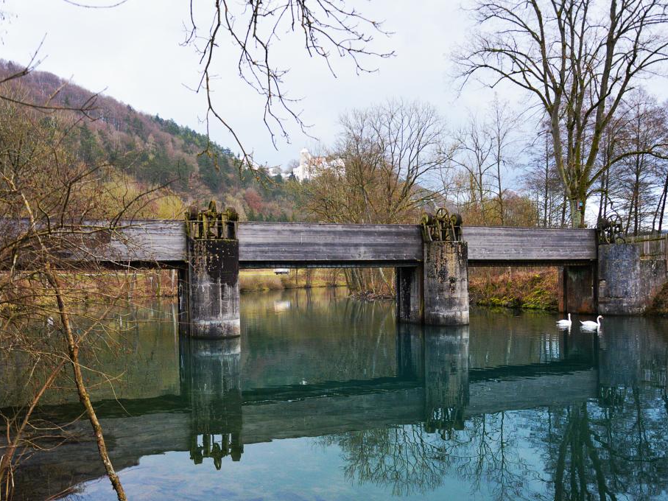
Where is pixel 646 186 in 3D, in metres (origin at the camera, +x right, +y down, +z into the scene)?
(14.09, -2.91, 27.36)

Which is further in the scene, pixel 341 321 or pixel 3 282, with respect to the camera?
pixel 341 321

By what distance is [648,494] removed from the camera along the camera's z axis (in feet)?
18.6

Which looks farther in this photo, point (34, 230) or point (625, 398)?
point (625, 398)

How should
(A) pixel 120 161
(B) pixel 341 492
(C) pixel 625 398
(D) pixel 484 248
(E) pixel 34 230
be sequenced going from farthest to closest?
(D) pixel 484 248, (C) pixel 625 398, (B) pixel 341 492, (A) pixel 120 161, (E) pixel 34 230

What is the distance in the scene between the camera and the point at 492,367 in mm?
12606

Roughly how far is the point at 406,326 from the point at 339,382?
8648 mm

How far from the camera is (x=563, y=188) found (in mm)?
25594

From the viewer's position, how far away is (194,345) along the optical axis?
15.2 metres

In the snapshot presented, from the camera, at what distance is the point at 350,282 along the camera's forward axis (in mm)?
36614

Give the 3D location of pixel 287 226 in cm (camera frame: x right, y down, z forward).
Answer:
(-136, -70, 1736)

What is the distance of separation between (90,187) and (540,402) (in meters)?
7.60

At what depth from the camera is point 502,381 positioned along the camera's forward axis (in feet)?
36.9

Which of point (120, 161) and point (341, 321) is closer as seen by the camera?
point (120, 161)

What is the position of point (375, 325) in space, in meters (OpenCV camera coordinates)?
(1.40, 2.55, 20.40)

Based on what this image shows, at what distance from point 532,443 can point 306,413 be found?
3246 millimetres

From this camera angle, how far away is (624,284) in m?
20.9

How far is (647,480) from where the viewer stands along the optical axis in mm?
5982

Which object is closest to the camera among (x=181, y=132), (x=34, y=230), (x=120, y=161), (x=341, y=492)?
(x=34, y=230)

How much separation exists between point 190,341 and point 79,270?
12.1 meters

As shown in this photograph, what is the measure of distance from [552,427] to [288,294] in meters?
30.9

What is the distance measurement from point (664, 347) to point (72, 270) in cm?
1420

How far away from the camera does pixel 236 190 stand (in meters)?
45.7
